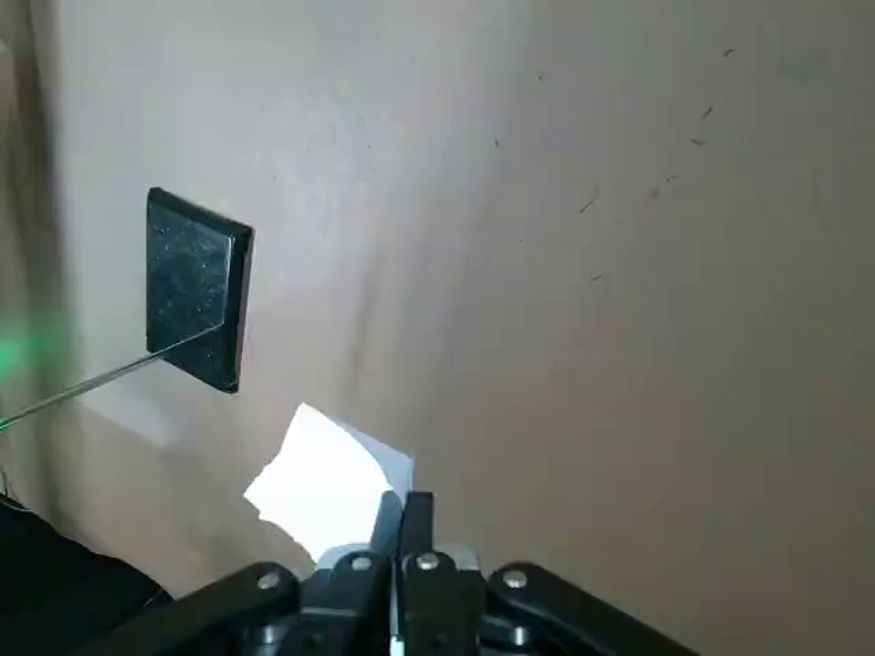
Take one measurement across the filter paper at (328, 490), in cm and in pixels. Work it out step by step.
Real size ≈ 4.1 cm
Edges: (296, 541), (364, 434)
Size in the image = √((364 − 296)² + (541 − 434)²) = 127 px
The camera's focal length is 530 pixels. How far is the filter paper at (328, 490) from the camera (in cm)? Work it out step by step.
Distance from the camera = focal length × real size / size in the image = 530 × 4.1 / 127 = 17.1 cm
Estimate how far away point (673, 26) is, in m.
0.346
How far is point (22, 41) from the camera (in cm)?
57.6
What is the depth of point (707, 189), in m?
0.370
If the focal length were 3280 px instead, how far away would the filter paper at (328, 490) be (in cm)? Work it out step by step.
Distance from the camera = focal length × real size / size in the image = 3280 × 4.1 / 127 = 105.9 cm
